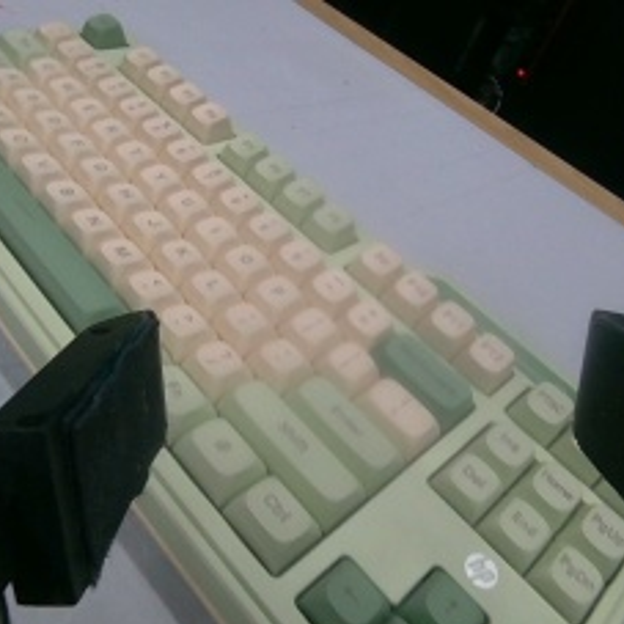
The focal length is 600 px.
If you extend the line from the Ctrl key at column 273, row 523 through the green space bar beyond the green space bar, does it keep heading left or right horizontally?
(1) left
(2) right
1
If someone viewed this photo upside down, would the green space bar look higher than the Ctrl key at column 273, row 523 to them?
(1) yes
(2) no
2
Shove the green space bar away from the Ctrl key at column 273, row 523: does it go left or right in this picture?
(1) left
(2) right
1
